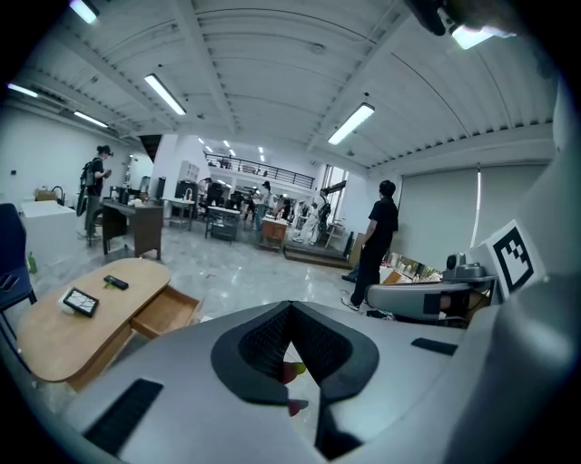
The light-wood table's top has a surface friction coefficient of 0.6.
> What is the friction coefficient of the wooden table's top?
The table top's friction coefficient is 0.6.
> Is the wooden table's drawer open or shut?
Open
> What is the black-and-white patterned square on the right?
It is a fiducial marker tag.
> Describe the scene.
A wide-angle view shows a large, bright indoor workspace with a glossy pale floor and ceiling strip lights. Several people stand around among desks and equipment, with a railing along an upper level at the back. Dark gripper jaws are in the foreground, with a light-wood table to the left.
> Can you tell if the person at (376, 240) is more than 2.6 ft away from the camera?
Yes.
